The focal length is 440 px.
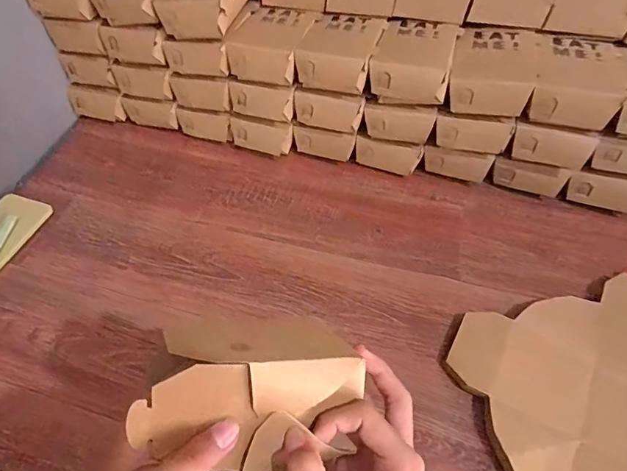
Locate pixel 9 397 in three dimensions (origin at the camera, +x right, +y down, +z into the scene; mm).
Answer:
(-303, 161, 407)

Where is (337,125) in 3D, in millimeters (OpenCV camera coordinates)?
(30, -147, 607)

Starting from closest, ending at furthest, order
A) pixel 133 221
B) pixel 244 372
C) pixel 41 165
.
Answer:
pixel 244 372 → pixel 133 221 → pixel 41 165

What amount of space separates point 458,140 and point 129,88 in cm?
47.2

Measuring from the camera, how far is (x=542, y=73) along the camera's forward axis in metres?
0.540

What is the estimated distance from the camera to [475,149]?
0.599m

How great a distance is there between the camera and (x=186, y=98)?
635mm

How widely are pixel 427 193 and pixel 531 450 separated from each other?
1.098 ft

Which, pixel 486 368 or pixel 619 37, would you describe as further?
pixel 619 37

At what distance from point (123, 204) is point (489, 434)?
1.641 feet

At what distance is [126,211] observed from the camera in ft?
1.886

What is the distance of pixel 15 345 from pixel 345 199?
0.435 m

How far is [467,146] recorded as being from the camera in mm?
599

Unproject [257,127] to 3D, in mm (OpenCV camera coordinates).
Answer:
(-82, -153, 632)

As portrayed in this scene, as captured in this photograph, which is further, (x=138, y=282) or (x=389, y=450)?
(x=138, y=282)

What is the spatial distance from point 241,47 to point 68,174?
0.304 metres

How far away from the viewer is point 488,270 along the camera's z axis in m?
0.545

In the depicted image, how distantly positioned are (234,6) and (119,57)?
0.595 feet

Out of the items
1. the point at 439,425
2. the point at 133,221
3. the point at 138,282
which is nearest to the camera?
the point at 439,425

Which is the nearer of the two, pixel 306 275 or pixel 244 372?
pixel 244 372

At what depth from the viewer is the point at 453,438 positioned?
1.377ft

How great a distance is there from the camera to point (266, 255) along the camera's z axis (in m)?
0.542

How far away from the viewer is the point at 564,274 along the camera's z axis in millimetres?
549
